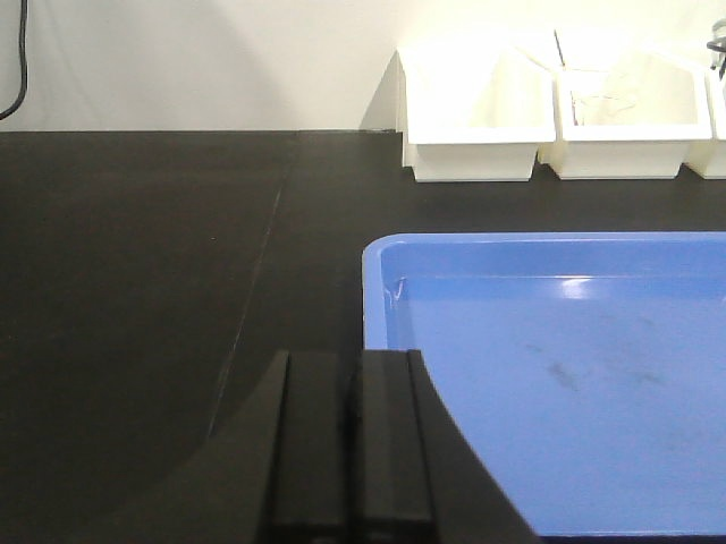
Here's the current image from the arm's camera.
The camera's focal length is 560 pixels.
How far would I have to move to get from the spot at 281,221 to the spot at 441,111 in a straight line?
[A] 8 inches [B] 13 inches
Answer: [B]
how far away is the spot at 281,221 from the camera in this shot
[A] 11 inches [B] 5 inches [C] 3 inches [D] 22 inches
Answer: [D]
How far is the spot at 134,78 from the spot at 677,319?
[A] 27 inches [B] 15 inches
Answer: [A]
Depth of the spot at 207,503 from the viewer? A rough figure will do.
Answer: 3 inches.
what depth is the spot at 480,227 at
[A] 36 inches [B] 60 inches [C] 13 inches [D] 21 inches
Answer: [D]
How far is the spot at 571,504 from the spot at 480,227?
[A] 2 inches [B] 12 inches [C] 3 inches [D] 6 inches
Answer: [B]
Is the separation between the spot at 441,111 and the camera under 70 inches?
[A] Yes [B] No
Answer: [A]
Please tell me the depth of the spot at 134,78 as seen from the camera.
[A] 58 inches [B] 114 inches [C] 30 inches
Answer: [C]
